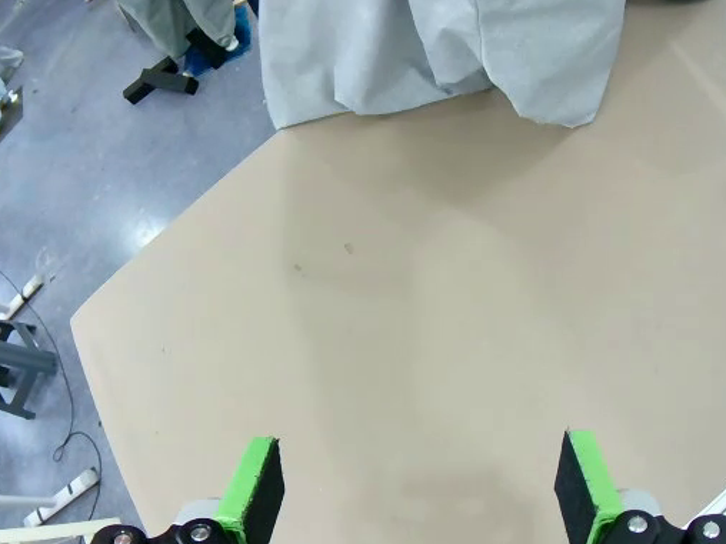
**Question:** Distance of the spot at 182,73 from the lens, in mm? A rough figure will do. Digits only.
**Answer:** 2043

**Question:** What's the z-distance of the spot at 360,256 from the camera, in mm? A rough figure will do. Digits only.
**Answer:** 510

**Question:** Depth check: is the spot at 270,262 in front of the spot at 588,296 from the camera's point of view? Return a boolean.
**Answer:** False

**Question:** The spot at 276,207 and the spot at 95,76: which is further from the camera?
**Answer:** spot at 95,76

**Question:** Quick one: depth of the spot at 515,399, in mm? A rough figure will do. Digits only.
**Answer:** 421

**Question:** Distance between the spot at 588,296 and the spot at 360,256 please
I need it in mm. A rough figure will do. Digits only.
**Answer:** 220

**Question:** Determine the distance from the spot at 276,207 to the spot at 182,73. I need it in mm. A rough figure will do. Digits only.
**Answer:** 1813

